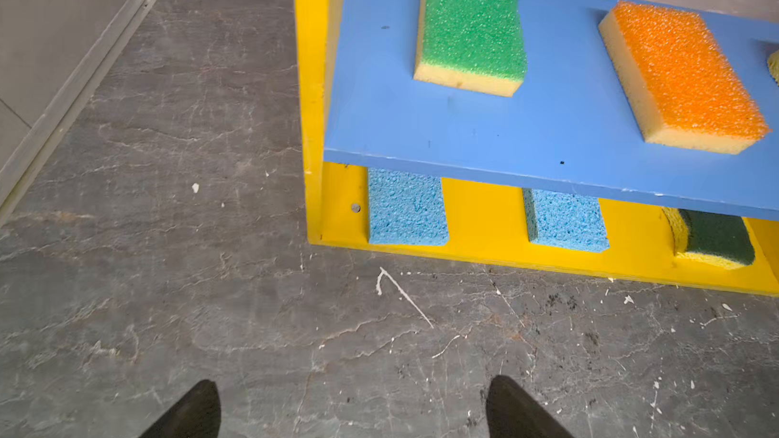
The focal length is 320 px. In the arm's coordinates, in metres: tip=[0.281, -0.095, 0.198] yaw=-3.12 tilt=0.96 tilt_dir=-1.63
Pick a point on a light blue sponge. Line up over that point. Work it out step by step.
Light blue sponge: at (405, 197)
Spot straight below the gripper: (325, 404)
Gap right in the picture ≈ 0.071 m
Gap up in the picture ≈ 0.166 m
Picture right, in the arm's axes = (cos(yaw), sin(yaw)) = (cos(-3.12), sin(-3.12)) = (-1.000, -0.022)
Picture up, in the arm's axes = (-sin(yaw), cos(yaw)) = (0.022, -1.000)
Move = gap right × picture right + gap up × picture up = 0.071 × (-1.000, -0.022) + 0.166 × (0.022, -1.000) = (-0.067, -0.168) m
Target = tip + move = (0.281, -0.095) + (-0.067, -0.168) = (0.214, -0.263) m
Length of the move = √((-0.067)² + (-0.168)²) = 0.181 m
Lined up before the move (within 0.02 m)? 0.181 ≥ 0.02, so no
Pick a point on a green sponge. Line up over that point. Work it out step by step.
Green sponge: at (711, 237)
Spot straight below the gripper: (325, 404)
Gap right in the picture ≈ 0.385 m
Gap up in the picture ≈ 0.135 m
Picture right, in the arm's axes = (cos(yaw), sin(yaw)) = (cos(-3.12), sin(-3.12)) = (-1.000, -0.022)
Picture up, in the arm's axes = (-sin(yaw), cos(yaw)) = (0.022, -1.000)
Move = gap right × picture right + gap up × picture up = 0.385 × (-1.000, -0.022) + 0.135 × (0.022, -1.000) = (-0.382, -0.143) m
Target = tip + move = (0.281, -0.095) + (-0.382, -0.143) = (-0.101, -0.238) m
Length of the move = √((-0.382)² + (-0.143)²) = 0.408 m
Lined up before the move (within 0.02 m)? 0.408 ≥ 0.02, so no
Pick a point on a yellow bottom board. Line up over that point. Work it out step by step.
Yellow bottom board: at (484, 209)
Spot straight below the gripper: (325, 404)
Gap right in the picture ≈ 0.162 m
Gap up in the picture ≈ 0.168 m
Picture right, in the arm's axes = (cos(yaw), sin(yaw)) = (cos(-3.12), sin(-3.12)) = (-1.000, -0.022)
Picture up, in the arm's axes = (-sin(yaw), cos(yaw)) = (0.022, -1.000)
Move = gap right × picture right + gap up × picture up = 0.162 × (-1.000, -0.022) + 0.168 × (0.022, -1.000) = (-0.158, -0.172) m
Target = tip + move = (0.281, -0.095) + (-0.158, -0.172) = (0.123, -0.267) m
Length of the move = √((-0.158)² + (-0.172)²) = 0.234 m
Lined up before the move (within 0.02 m)? 0.234 ≥ 0.02, so no
